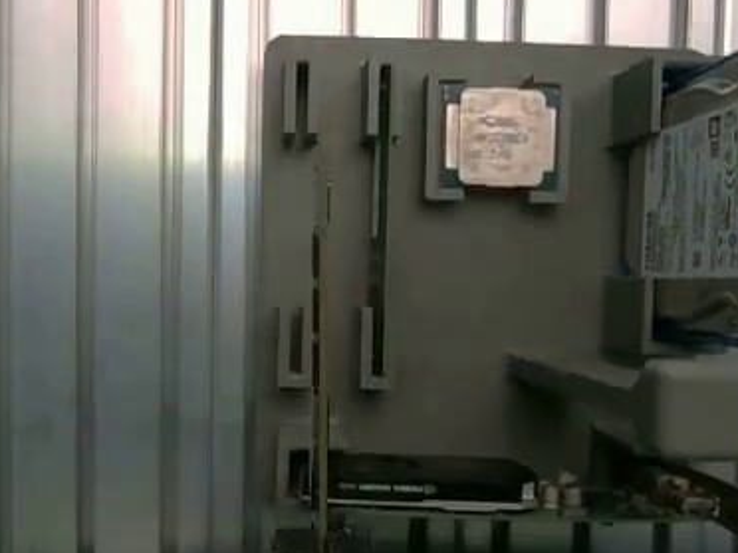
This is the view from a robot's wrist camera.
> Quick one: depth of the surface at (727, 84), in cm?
30.6
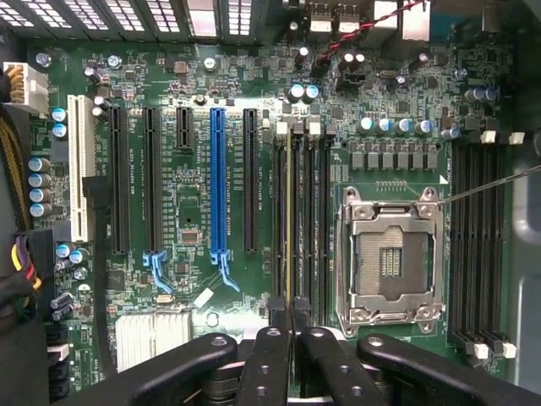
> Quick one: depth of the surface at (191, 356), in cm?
9.2
